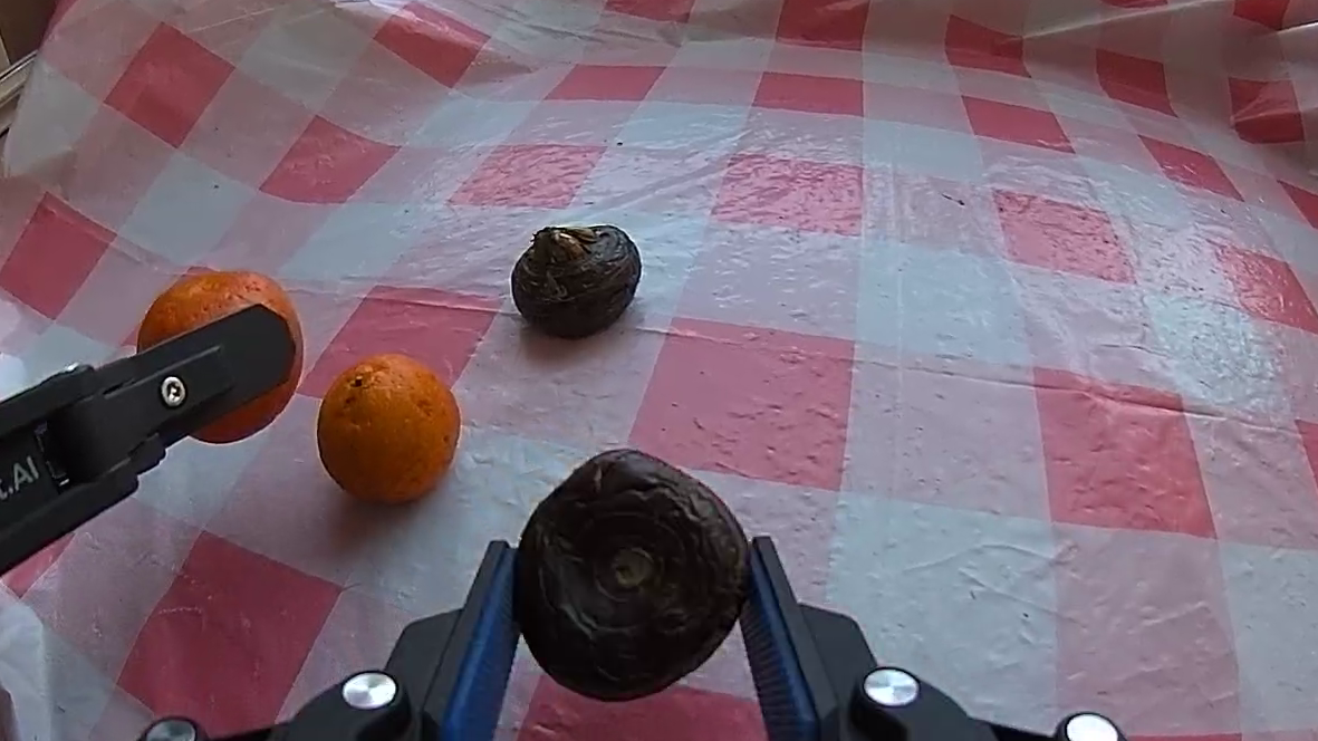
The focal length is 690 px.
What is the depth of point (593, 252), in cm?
20.4
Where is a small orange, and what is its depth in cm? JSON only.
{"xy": [391, 420], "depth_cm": 15.6}
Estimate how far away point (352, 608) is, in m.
0.15
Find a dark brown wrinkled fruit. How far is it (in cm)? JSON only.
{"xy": [633, 561], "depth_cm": 10.8}
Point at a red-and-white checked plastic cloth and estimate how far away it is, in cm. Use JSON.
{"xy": [1085, 259], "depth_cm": 21.8}
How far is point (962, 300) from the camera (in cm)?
20.7
